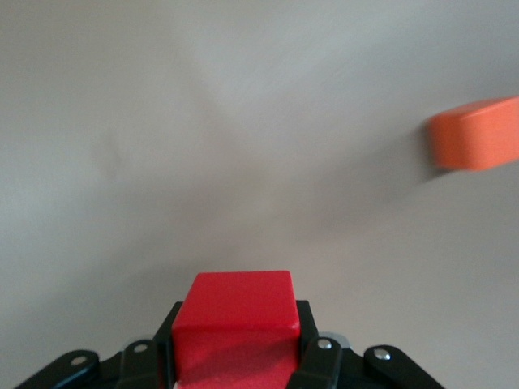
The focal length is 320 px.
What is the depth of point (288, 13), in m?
0.254
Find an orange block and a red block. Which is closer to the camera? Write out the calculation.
Orange block: pixel (474, 135), depth ≈ 24.9 cm
Red block: pixel (235, 330), depth ≈ 11.8 cm
Compare the depths: 11.8 < 24.9
Answer: red block
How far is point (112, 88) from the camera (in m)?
0.251
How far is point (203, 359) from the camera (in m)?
0.121
